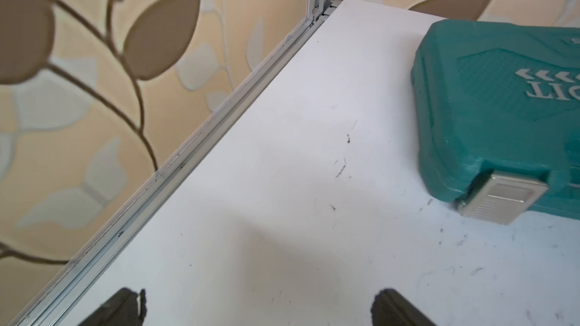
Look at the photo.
(1) Robot self-check: advance 18 cm in gripper direction; still short of the green tool case seen at x=511, y=84? Answer yes or no.
Solution: No
(2) Would you need to slide right to line up with the green tool case seen at x=511, y=84? Answer yes or no.
Solution: Yes
(3) In this wrist-cam shot, should you move up or down to point straight at the green tool case seen at x=511, y=84?
Solution: up
